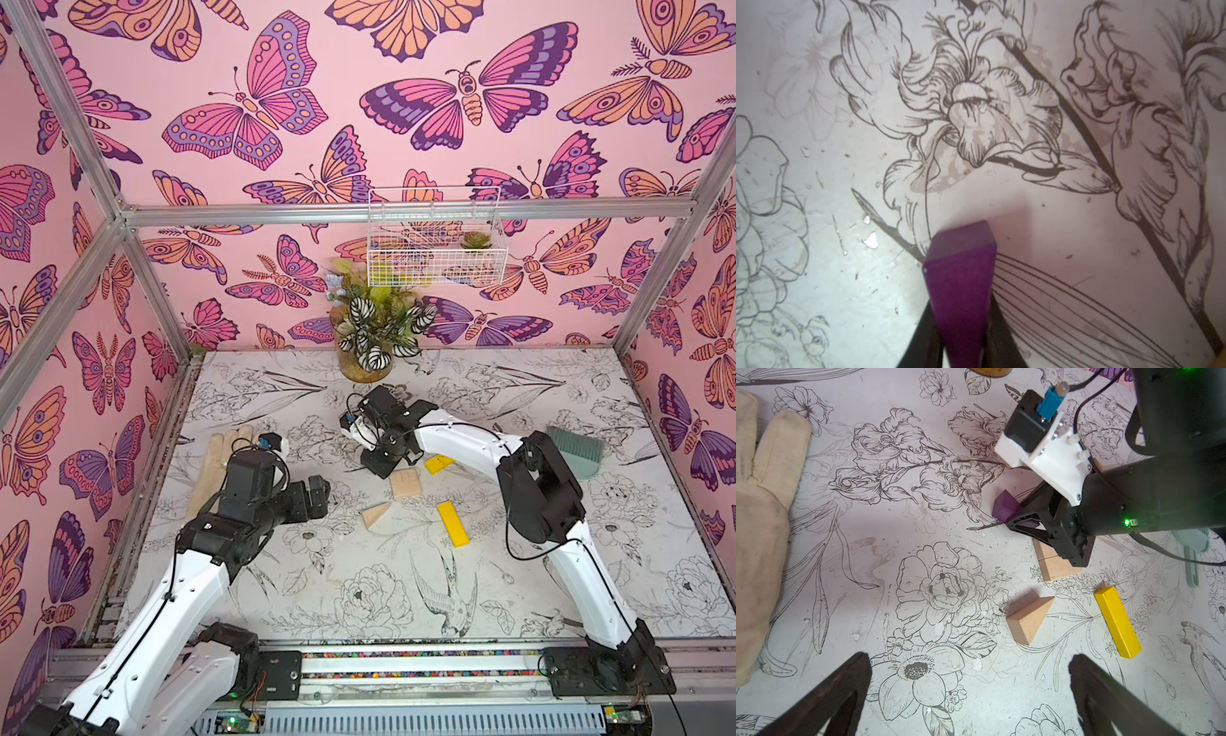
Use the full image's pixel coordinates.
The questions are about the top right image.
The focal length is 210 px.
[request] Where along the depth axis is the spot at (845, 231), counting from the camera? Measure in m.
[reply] Depth: 0.091 m.
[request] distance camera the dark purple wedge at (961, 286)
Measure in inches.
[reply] It's 2.7 in away.
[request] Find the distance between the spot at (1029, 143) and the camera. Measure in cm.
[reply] Roughly 9.6 cm from the viewpoint.
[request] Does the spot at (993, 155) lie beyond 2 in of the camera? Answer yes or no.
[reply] Yes
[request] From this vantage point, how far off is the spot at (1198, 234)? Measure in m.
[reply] 0.106 m or so.
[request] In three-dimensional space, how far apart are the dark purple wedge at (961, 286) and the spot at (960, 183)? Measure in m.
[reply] Looks like 0.041 m.
